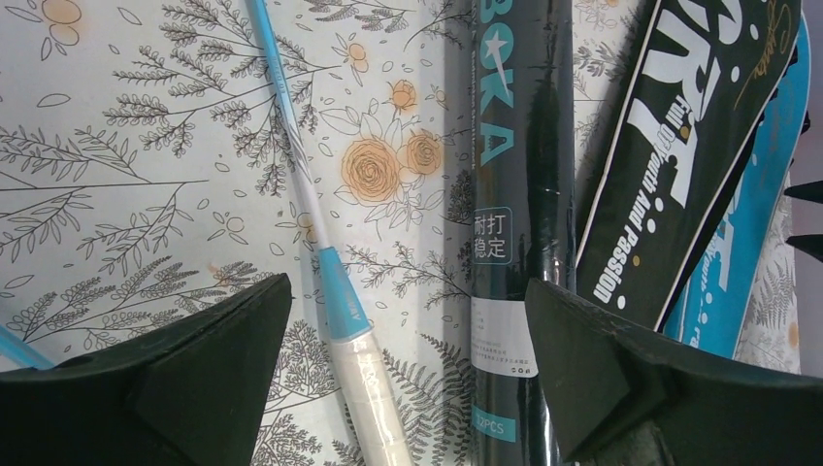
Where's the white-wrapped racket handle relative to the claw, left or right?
Left

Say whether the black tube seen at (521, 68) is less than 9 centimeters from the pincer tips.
No

